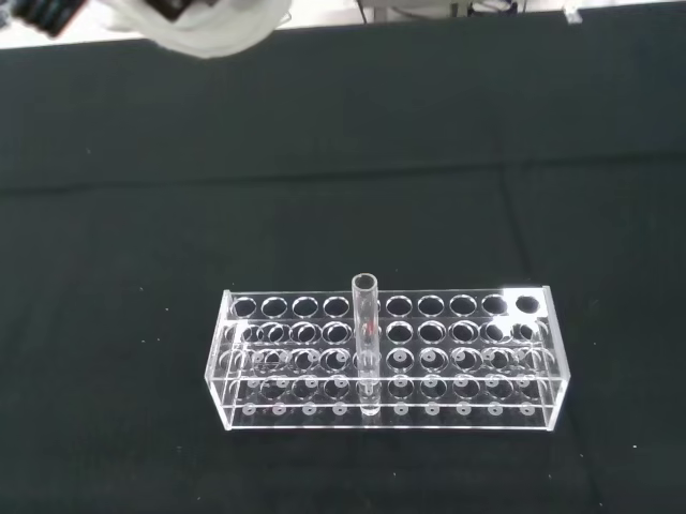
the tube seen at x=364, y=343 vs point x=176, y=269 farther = point x=176, y=269
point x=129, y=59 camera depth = 36.0 inches
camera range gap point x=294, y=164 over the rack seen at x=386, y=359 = 9.7 inches
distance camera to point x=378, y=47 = 35.5 inches
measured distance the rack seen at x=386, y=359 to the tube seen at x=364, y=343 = 2.0 inches
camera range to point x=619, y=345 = 21.4 inches
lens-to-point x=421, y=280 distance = 23.8 inches
